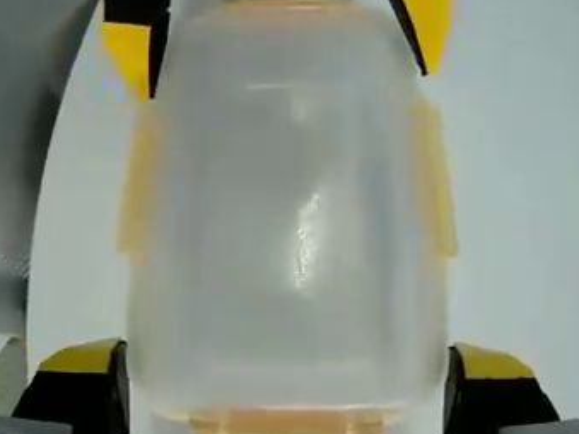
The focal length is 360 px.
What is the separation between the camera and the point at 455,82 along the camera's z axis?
21.4cm

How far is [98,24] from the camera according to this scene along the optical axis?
23.5 centimetres

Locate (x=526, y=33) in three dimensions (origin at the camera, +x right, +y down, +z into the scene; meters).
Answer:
(0.205, -0.152, 0.231)

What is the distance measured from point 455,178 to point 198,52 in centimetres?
16.0

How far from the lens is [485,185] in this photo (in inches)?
7.67

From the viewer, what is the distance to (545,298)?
17.6 cm

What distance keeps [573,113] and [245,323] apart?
0.277 metres

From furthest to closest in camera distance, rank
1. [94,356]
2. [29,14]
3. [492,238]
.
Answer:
[29,14]
[492,238]
[94,356]

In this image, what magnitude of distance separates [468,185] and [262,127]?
124mm

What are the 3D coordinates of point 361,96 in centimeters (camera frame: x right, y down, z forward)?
(3.9, -6.4, 18.5)

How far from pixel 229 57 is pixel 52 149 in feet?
0.451

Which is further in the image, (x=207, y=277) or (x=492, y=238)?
(x=492, y=238)

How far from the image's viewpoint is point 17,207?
0.676 feet

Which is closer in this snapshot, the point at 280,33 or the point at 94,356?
the point at 94,356

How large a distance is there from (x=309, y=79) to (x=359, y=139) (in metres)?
0.042

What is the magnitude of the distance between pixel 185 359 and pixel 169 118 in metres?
0.115

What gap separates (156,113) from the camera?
0.164 m

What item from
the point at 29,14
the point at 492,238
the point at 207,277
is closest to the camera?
the point at 207,277

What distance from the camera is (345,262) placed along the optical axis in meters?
0.163

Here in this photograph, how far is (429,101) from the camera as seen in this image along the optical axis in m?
0.209

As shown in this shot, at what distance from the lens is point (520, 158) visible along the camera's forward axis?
0.655 feet

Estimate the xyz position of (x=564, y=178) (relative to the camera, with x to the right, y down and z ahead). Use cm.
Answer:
(18.9, -2.2, 19.6)

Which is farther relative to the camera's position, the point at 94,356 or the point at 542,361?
the point at 542,361
